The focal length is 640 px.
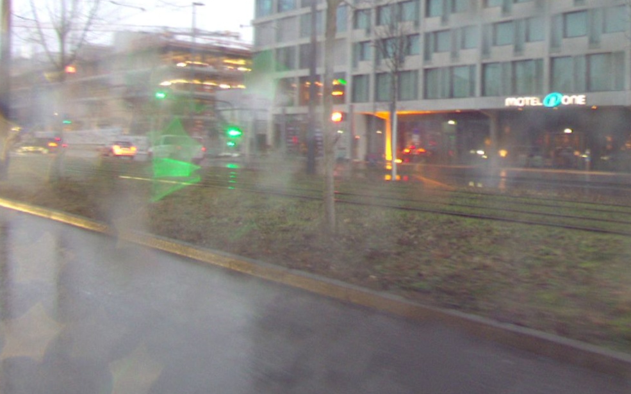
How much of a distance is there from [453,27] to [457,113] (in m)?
6.64

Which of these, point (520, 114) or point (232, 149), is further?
point (232, 149)

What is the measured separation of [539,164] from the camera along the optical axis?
5371 centimetres

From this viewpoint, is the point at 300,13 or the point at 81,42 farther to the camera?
the point at 300,13

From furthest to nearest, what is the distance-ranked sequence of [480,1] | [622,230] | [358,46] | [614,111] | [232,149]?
1. [232,149]
2. [358,46]
3. [480,1]
4. [614,111]
5. [622,230]

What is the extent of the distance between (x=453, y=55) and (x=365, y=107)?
33.5 ft

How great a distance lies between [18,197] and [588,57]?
3415cm

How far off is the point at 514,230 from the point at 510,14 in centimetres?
3724

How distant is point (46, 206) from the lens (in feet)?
42.8

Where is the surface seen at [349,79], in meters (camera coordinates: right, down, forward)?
(3.07, -10.04, 56.13)

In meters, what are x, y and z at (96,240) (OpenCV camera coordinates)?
(-3.00, 0.56, 9.64)

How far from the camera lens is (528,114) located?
145 ft

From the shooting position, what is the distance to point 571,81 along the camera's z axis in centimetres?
3872

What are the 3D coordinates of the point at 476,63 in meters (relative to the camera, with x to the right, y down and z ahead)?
(11.76, -9.48, 45.11)

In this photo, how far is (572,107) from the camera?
3933 cm

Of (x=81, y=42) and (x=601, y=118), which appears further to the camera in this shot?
(x=601, y=118)

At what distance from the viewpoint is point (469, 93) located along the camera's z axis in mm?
45763

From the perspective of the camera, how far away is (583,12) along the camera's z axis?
38.2 meters

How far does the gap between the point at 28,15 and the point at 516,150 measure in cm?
5850

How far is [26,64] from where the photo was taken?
1567 centimetres

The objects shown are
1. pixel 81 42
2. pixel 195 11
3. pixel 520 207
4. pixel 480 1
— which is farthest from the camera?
pixel 480 1

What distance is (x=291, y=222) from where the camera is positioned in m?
10.5

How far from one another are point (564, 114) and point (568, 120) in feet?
1.79
